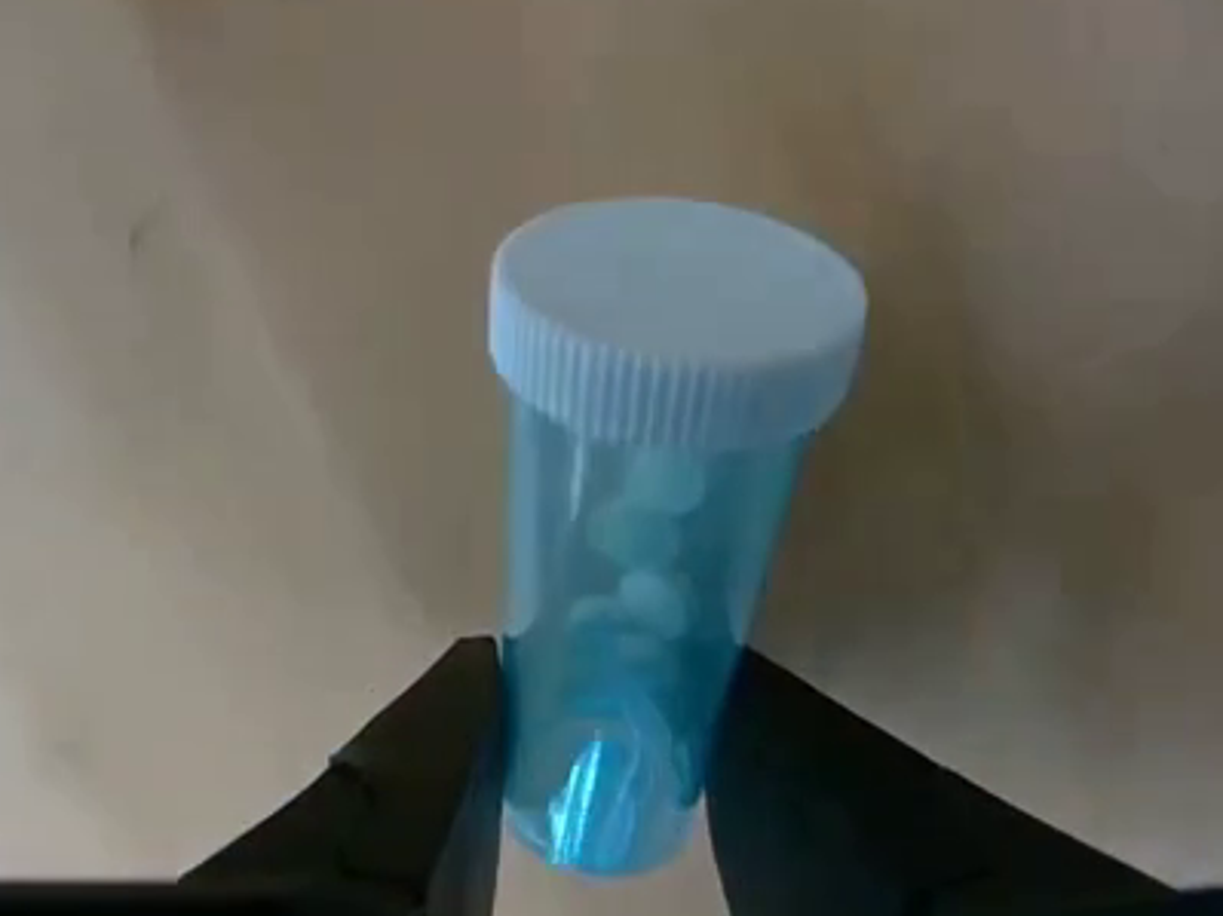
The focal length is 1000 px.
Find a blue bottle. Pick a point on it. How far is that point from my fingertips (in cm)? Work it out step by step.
Where the fingertips would meet: at (619, 690), depth: about 11.0 cm
Blue bottle: at (675, 335), depth: about 6.9 cm
Forward = object depth - fingertip depth = 6.9 - 11.0 = -4.1 cm
Right of the fingertips: about 0.0 cm
Down from the fingertips: about -3.2 cm
Straight-line distance = sqrt(forward^2 + right^2 + down^2) = sqrt((-4.1)^2 + 0.0^2 + (-3.2)^2) = 5.2 cm
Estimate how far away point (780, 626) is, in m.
0.104
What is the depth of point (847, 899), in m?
0.069
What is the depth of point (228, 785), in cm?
12.7
